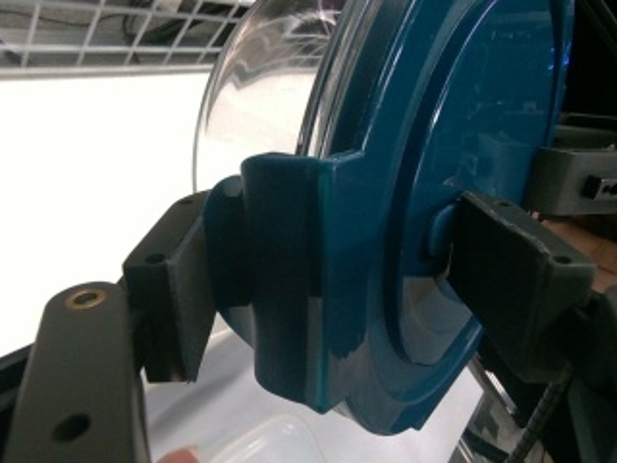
does the spot at 506,317 sit further than 200 millimeters away from the lens
Options: Yes | No
No
Tell me how far into the scene the spot at 305,371 sits, measured from the camera.
Options: 24 millimeters | 45 millimeters | 87 millimeters | 167 millimeters
87 millimeters
Tell me how far into the scene the spot at 459,332 sits, measured from the camera.
Options: 55 millimeters | 91 millimeters | 33 millimeters | 152 millimeters
152 millimeters
the depth at the spot at 80,128?
Options: 834 millimeters | 404 millimeters | 1722 millimeters
404 millimeters
Which is further into the scene, the spot at 6,388 or the spot at 511,155?
Options: the spot at 6,388 | the spot at 511,155
the spot at 511,155
How far apart, point to point, are the spot at 6,388 and the spot at 459,332?
Options: 229 millimeters | 391 millimeters | 134 millimeters | 79 millimeters
134 millimeters
